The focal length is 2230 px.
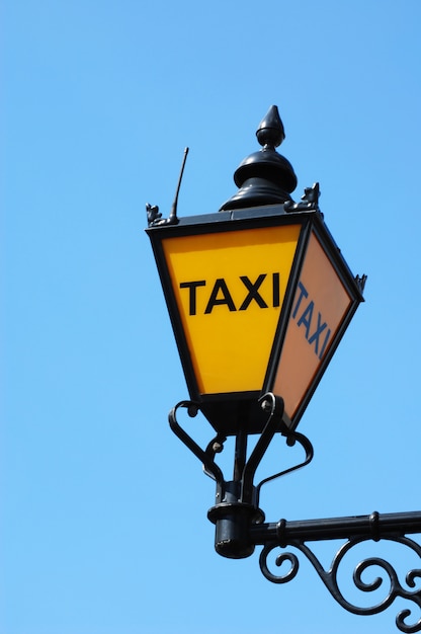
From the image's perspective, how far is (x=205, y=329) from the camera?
610 centimetres

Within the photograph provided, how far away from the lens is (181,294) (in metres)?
6.24

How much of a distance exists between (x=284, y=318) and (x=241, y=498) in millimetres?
513

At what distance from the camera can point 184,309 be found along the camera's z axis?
6192mm

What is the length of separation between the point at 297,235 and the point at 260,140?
1099mm

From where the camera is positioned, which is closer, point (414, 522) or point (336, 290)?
point (414, 522)

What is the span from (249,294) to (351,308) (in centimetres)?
63

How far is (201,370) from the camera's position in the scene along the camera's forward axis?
6056mm

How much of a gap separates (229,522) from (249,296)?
68 centimetres

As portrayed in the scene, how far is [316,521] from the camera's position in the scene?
18.3ft

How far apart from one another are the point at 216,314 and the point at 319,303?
1.04 ft

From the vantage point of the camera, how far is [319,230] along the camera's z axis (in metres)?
6.19

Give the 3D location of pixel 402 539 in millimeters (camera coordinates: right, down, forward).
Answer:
(469, 543, 5460)

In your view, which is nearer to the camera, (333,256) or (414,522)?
(414,522)

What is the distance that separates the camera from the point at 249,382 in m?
5.91

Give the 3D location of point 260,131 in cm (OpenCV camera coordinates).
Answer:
(16, -60, 716)

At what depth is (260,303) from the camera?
601 cm

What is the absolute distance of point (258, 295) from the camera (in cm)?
604

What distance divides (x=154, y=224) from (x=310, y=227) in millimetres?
546

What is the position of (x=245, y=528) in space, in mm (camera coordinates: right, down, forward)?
(89, 537, 5689)
